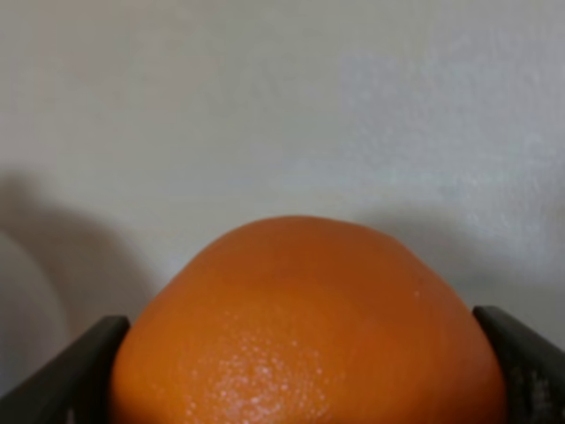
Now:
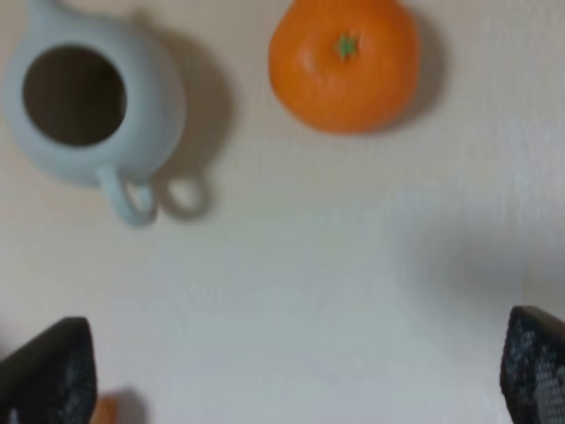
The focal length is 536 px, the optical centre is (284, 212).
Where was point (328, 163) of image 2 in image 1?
out of view
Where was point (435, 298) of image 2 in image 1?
out of view
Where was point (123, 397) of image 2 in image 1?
out of view
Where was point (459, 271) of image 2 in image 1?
out of view
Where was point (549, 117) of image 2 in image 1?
out of view
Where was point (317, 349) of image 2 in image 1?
out of view
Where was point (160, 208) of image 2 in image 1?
out of view
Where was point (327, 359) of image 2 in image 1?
out of view
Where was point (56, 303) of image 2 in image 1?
out of view
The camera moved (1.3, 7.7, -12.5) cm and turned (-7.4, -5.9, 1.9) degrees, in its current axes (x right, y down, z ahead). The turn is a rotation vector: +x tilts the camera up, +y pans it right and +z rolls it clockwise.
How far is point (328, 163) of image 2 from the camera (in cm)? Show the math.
Same point in image 1: out of view, so can't triangulate
Estimated depth: about 30.6 cm
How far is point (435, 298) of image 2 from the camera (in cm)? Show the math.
Same point in image 1: out of view, so can't triangulate
Estimated depth: about 31.3 cm
